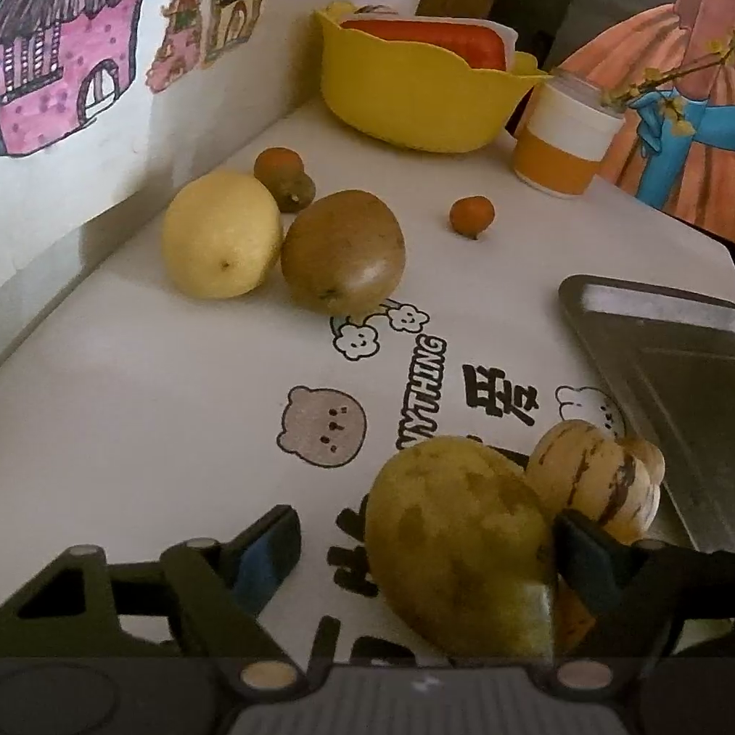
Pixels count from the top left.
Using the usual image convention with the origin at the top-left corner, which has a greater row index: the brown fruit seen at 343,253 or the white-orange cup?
The brown fruit.

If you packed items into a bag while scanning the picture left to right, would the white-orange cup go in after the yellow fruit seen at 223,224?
Yes.

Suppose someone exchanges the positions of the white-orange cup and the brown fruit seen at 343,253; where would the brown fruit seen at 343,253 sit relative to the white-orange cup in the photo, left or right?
Right.

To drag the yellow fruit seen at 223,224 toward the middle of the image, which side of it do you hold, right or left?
Right.

